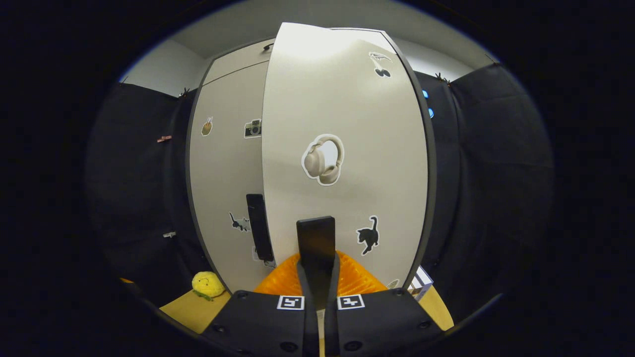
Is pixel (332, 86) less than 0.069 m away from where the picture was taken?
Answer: no
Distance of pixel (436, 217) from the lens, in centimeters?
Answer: The camera is 56 cm from pixel (436, 217).
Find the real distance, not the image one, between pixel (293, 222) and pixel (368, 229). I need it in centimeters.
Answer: My estimate is 8 cm.
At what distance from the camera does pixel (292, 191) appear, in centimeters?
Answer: Maybe 14 cm.
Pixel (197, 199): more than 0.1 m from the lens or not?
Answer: yes
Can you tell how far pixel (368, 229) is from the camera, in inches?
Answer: Roughly 6 in.
